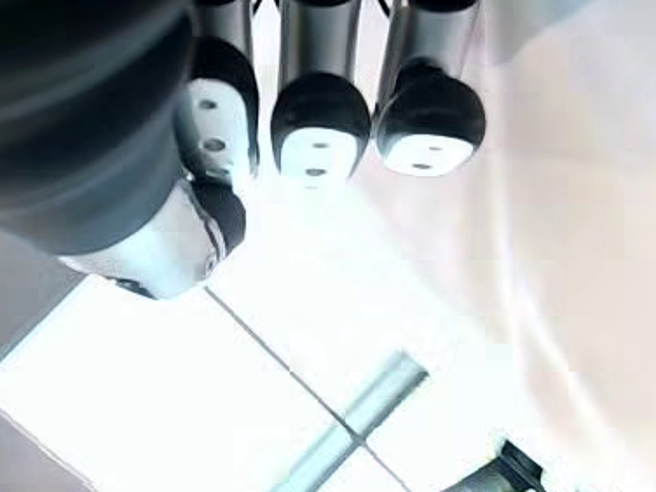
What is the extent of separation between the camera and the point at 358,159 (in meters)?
0.120

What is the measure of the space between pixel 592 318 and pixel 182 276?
6.57 inches

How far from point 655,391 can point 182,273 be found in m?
0.190

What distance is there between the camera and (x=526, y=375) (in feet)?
0.821

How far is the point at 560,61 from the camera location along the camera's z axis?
0.169m

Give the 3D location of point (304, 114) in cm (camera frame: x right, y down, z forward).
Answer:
(-0.5, -2.7, 10.9)

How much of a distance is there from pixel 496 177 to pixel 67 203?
172mm

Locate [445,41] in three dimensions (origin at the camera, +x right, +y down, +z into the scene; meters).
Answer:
(0.022, -0.040, 0.105)

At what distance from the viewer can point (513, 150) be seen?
19.7 centimetres

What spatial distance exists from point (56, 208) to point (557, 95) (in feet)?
0.520

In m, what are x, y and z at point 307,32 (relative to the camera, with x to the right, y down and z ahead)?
(-0.004, -0.044, 0.108)

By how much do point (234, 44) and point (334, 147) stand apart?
0.030m

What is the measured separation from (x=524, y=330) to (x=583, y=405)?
4.0 centimetres

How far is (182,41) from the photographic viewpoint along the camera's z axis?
2.52 inches

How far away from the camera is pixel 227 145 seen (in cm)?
11.8

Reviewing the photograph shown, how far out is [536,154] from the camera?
192mm

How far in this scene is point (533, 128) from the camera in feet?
0.616

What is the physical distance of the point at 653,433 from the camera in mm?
222
